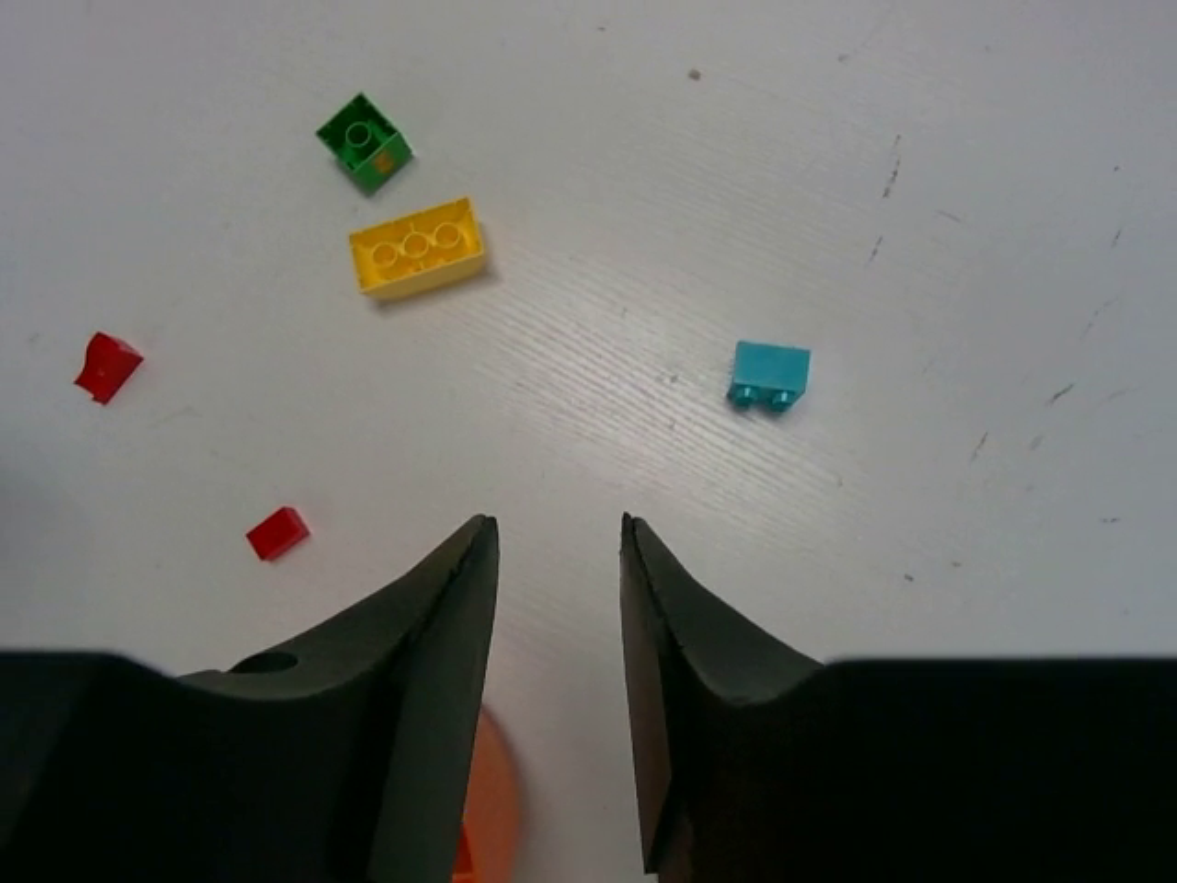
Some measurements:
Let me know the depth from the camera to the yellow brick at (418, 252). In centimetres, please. 35.2 cm.
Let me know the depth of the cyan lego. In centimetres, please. 31.0 cm.
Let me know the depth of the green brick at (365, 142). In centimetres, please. 35.3 cm.
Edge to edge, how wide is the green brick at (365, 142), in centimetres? 3.9 cm.
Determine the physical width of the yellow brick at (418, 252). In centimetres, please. 3.6 cm.
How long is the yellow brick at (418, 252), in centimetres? 6.2 cm.
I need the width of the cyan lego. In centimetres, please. 3.1 cm.
